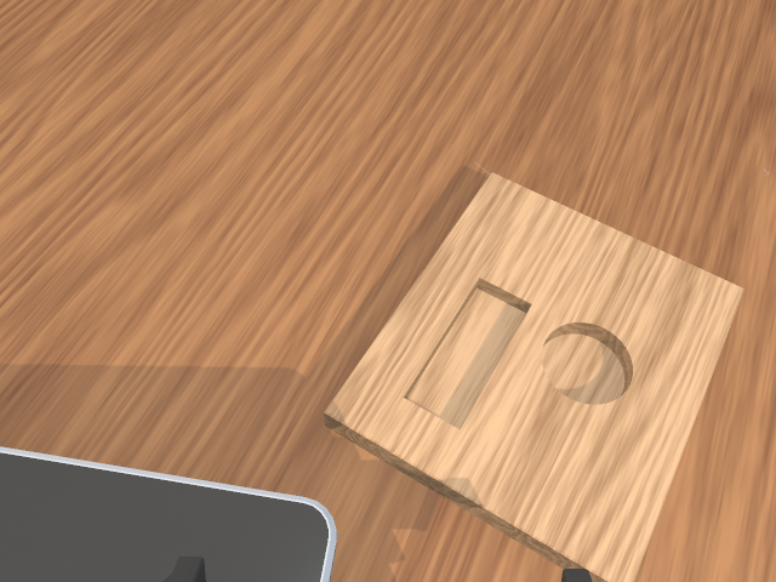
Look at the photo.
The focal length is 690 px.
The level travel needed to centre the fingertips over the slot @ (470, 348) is 7.2cm.
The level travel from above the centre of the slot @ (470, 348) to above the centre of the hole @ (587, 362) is 3.4cm.
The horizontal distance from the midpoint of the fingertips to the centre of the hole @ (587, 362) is 8.7cm.
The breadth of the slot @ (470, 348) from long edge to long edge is 1.8cm.
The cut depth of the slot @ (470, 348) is 0.6cm.
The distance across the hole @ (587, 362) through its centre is 2.7cm.
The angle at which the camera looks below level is 58 degrees.
